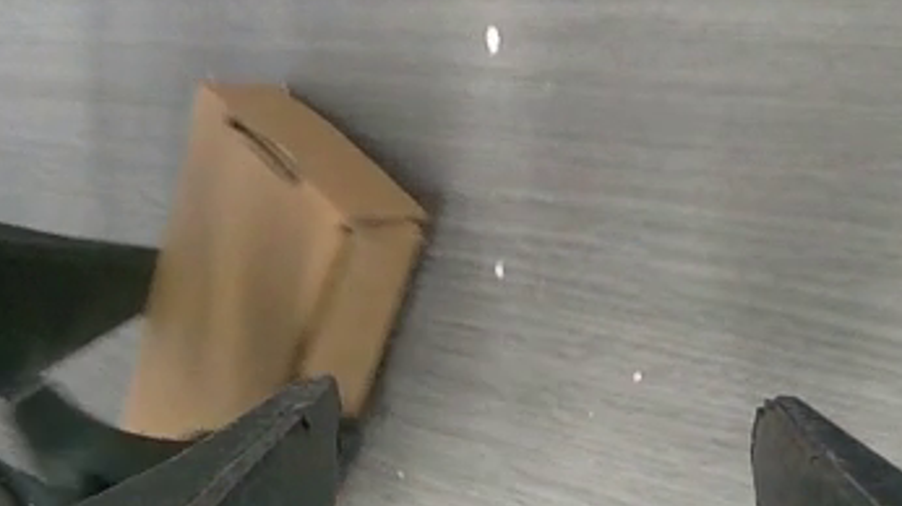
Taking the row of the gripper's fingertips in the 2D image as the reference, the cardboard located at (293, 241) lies above it.
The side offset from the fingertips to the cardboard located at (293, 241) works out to 7 centimeters to the left.
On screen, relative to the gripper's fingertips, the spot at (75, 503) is lower.
